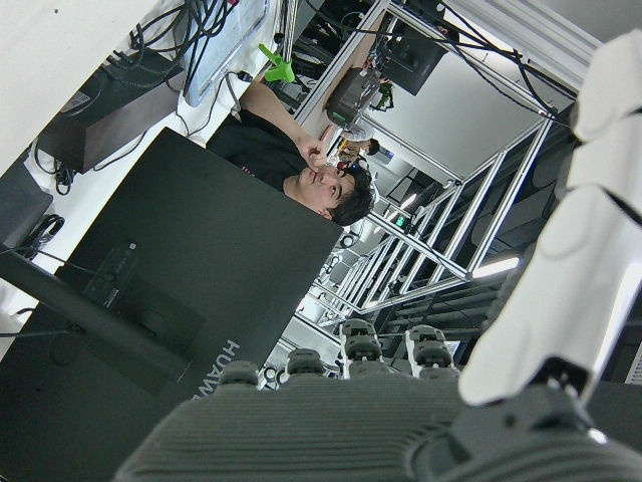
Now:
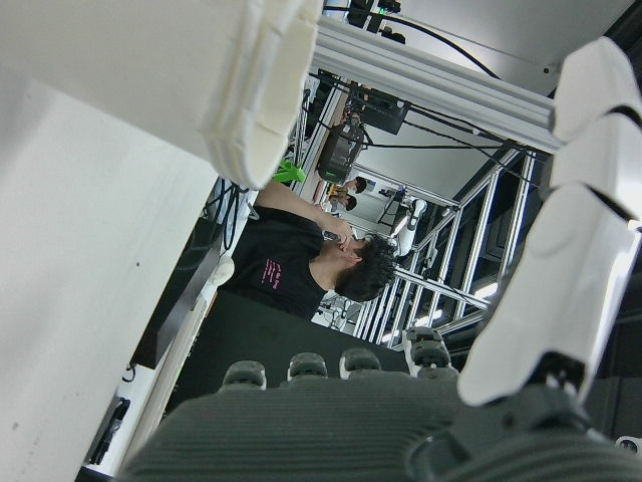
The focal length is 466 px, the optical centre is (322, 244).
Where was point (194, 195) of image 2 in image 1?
out of view
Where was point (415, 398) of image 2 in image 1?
on the gripper
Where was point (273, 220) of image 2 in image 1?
[257, 128]
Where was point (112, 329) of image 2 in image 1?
[21, 69]
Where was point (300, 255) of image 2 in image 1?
[277, 170]
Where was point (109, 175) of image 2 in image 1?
out of view
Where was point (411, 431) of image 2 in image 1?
on the gripper
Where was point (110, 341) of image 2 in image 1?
[18, 83]
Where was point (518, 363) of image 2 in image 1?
on the gripper
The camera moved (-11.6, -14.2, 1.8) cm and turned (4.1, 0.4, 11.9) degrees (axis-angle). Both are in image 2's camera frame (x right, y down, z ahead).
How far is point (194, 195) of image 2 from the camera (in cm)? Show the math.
Same point in image 1: out of view, so can't triangulate
Estimated depth ≈ 49.4 cm
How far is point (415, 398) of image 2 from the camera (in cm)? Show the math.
Same point in image 1: it moves with the camera, so can't triangulate
Estimated depth ≈ 9.7 cm
